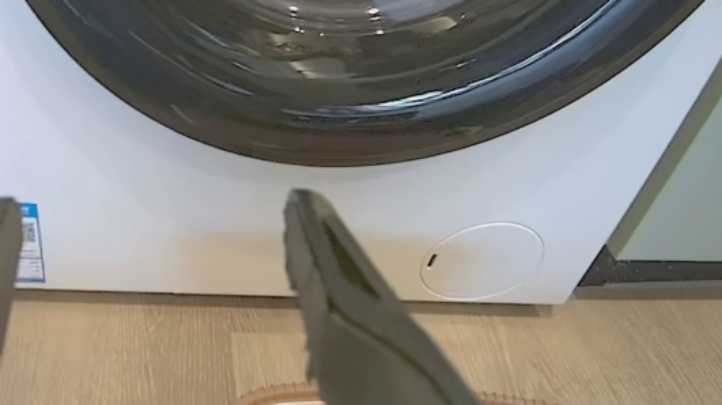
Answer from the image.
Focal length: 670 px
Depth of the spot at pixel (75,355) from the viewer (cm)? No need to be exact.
61 centimeters
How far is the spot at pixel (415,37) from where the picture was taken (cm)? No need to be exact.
49 centimeters
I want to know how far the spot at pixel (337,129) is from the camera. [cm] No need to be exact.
50 centimeters
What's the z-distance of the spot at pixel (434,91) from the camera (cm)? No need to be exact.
50 centimeters
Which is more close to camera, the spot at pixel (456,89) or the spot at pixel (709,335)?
The spot at pixel (456,89)
